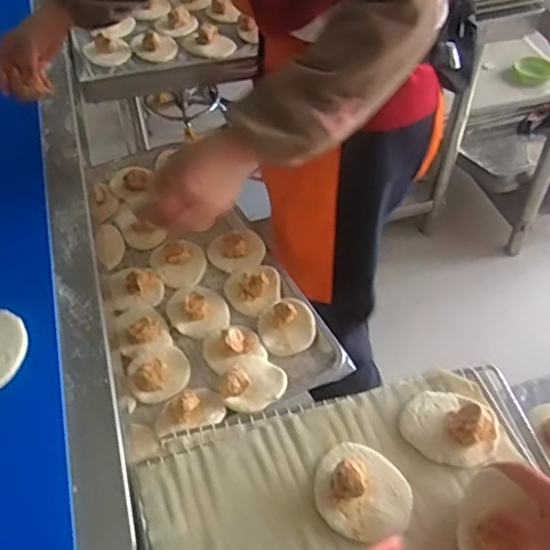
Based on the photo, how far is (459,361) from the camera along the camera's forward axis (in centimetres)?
186.9

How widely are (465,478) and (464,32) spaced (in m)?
0.654

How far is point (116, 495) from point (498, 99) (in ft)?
6.563

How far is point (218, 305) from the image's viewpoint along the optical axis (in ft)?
3.243

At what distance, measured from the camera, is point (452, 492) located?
63.2 cm

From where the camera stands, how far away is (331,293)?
109.8cm

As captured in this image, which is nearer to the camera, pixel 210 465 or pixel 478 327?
pixel 210 465

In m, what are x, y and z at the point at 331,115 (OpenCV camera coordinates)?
(0.061, -0.170, 0.661)

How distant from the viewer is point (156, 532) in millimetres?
601

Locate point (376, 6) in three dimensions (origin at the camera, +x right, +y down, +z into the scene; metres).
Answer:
(0.107, -0.284, 0.652)

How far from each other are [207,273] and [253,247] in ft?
0.284

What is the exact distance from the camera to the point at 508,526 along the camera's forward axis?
0.555 m

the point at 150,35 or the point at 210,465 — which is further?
the point at 150,35

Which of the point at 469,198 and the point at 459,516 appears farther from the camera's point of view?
the point at 469,198

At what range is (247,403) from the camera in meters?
0.860

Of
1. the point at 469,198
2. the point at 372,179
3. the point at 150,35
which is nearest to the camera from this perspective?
the point at 372,179

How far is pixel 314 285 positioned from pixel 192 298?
246 mm

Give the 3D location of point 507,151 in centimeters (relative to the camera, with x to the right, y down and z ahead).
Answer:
(80.3, -42.5, 212.0)

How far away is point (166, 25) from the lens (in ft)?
4.242

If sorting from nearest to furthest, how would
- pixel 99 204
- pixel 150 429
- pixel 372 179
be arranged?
1. pixel 150 429
2. pixel 372 179
3. pixel 99 204

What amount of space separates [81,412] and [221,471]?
0.168 meters

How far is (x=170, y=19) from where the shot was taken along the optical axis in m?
1.305

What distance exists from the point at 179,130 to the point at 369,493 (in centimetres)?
182.3
